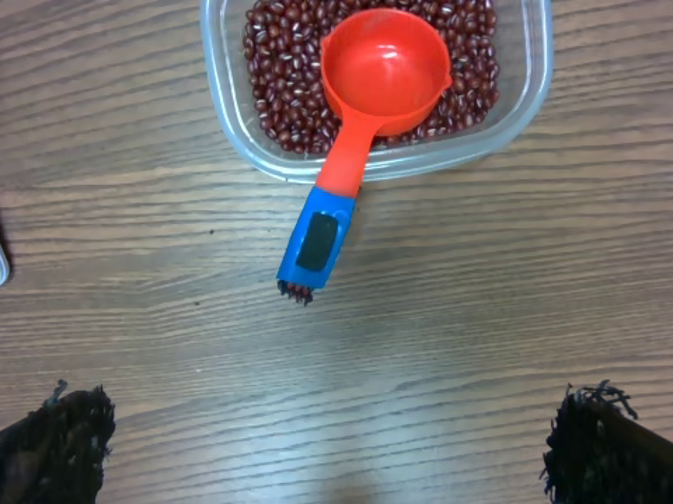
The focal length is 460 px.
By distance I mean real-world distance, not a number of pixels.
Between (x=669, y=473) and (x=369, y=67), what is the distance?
0.225 m

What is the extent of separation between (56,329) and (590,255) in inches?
14.43

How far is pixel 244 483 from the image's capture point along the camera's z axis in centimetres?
33.6

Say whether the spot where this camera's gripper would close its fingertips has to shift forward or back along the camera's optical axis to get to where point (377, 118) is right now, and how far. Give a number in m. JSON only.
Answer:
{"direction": "forward", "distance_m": 0.123}

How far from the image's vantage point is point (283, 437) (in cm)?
32.7

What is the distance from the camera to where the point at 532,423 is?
0.317 m

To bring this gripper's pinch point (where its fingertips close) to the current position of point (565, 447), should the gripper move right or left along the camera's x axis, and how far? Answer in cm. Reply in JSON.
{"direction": "right", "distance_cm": 4.6}

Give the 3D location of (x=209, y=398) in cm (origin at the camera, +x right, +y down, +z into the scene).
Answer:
(-9.0, 10.4, 32.4)

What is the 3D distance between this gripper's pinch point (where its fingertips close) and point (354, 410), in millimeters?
239

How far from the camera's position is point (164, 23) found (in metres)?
0.278

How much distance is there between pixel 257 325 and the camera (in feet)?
1.025

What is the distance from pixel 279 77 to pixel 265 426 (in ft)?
0.770

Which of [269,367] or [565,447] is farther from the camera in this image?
[269,367]

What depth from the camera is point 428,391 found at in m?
0.316

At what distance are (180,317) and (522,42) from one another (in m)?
0.263

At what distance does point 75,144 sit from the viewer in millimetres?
294

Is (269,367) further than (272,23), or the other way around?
(269,367)

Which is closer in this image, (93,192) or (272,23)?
(272,23)

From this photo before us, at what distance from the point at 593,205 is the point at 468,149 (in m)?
0.124

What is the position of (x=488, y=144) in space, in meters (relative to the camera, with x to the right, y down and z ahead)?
(0.072, -0.051, 0.215)

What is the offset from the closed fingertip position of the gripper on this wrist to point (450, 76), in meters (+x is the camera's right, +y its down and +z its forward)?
(0.058, -0.124, 0.136)

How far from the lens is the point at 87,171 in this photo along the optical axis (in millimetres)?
297

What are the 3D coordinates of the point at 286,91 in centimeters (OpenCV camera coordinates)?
(-2.7, -8.8, 24.8)

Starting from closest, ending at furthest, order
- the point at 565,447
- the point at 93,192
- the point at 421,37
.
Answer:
the point at 565,447 < the point at 421,37 < the point at 93,192

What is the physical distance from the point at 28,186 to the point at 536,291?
1.128 ft

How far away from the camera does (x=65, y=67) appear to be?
0.937ft

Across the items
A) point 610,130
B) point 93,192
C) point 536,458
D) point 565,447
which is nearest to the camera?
point 565,447
